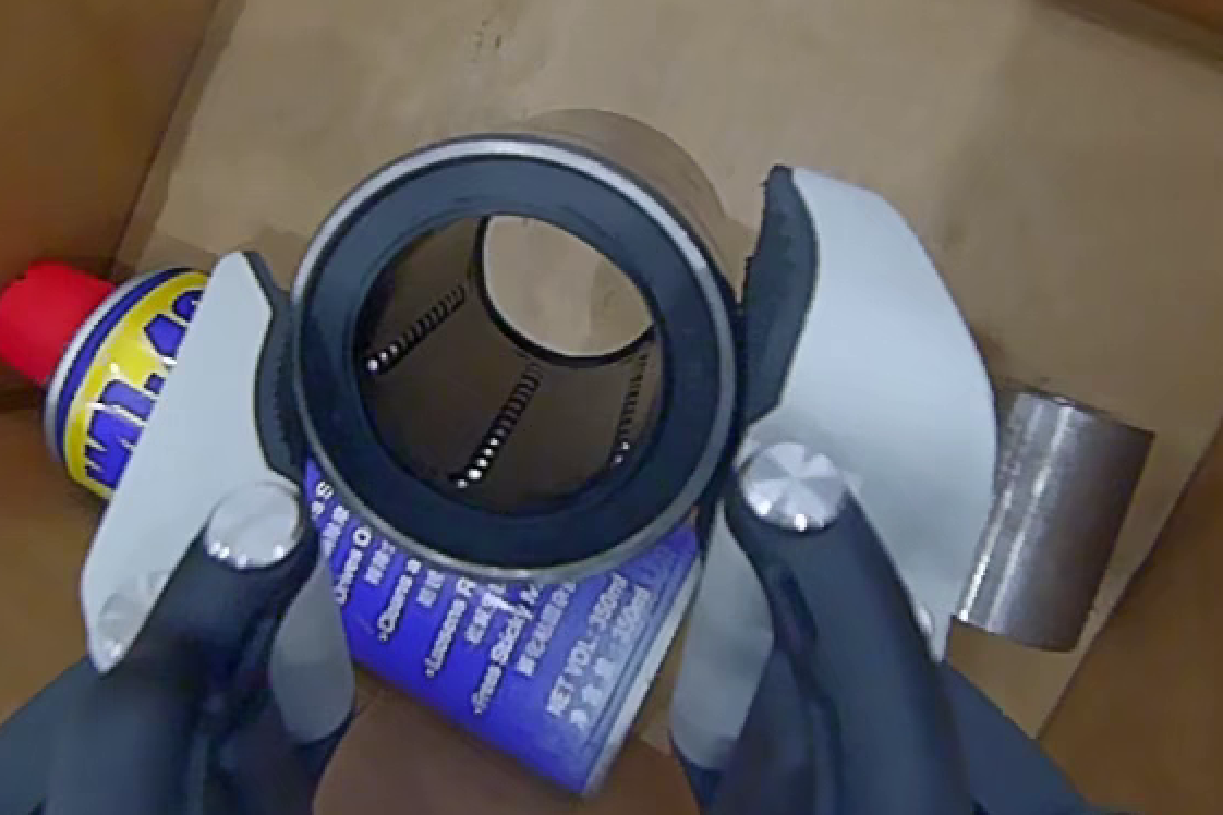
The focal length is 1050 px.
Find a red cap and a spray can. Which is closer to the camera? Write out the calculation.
Red cap: pixel (49, 301), depth ≈ 27.1 cm
Spray can: pixel (543, 676), depth ≈ 21.5 cm
Depths: 21.5 < 27.1
Closer: spray can
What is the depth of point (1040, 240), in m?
0.246
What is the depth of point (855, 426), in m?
0.093
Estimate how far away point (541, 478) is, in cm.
12.2
